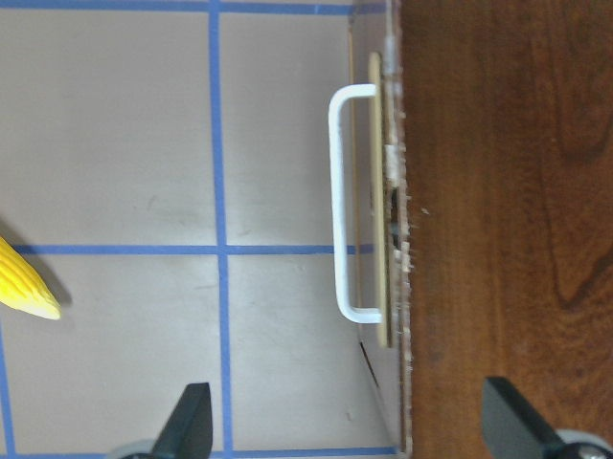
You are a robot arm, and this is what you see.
Input: distance from camera to the spot at pixel 59,41? Roughly is fine.
Output: Approximately 431 millimeters.
Input: Where along the depth axis is the spot at pixel 468,316, counting from the camera? Roughly is fine.
Output: Approximately 270 millimeters.
Input: From the camera's point of view, which is nearer: the spot at pixel 229,227 or the spot at pixel 409,274?
Output: The spot at pixel 409,274.
Input: camera distance: the spot at pixel 409,38 less than the spot at pixel 105,206? Yes or no?
Output: Yes.
Input: Distance of the spot at pixel 326,266 from the lens? Roughly is fine.
Output: Approximately 476 millimeters.
Input: How much distance lies between the spot at pixel 326,266 and the spot at pixel 409,274, point to point? Roughly is fine.
Output: Approximately 218 millimeters.
